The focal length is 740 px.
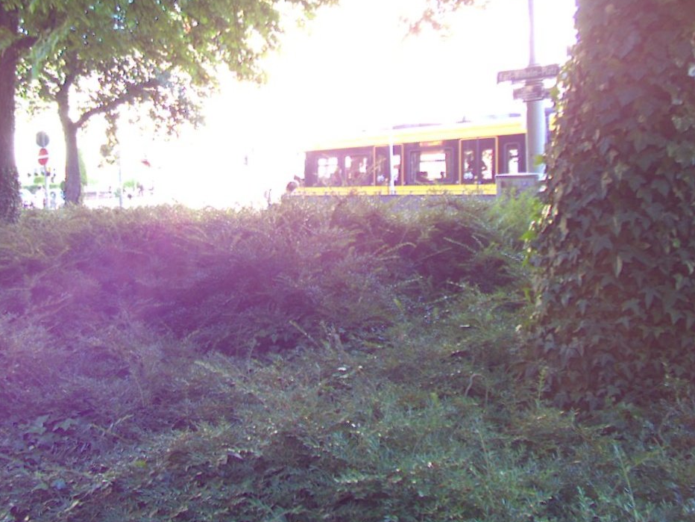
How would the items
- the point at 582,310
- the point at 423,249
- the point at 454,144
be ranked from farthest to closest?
the point at 454,144
the point at 423,249
the point at 582,310

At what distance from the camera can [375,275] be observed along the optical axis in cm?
546

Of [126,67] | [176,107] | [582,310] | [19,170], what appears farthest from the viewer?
[176,107]

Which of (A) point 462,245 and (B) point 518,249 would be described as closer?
(B) point 518,249

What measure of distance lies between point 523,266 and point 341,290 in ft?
5.40

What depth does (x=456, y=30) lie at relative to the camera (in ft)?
30.2

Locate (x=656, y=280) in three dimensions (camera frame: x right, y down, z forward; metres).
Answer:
(1.26, 0.06, 3.49)

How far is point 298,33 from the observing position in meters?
10.3

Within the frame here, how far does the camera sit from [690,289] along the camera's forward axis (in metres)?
3.42

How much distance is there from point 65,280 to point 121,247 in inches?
24.5

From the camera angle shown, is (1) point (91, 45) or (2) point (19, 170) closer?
(1) point (91, 45)

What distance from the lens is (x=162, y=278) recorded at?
17.3ft

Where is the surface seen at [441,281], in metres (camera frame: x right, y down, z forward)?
(0.70, 0.15, 6.13)

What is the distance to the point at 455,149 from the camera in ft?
89.1

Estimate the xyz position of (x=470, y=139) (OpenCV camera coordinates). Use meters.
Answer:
(4.09, -4.10, 26.68)

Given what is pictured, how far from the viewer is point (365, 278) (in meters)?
5.44

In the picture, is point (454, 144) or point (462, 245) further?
point (454, 144)

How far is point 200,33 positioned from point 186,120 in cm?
539

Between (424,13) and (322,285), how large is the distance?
5119 mm

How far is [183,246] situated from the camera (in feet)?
18.7

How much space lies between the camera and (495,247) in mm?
6451

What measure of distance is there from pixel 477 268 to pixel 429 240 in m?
0.45

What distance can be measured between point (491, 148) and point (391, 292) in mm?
21610
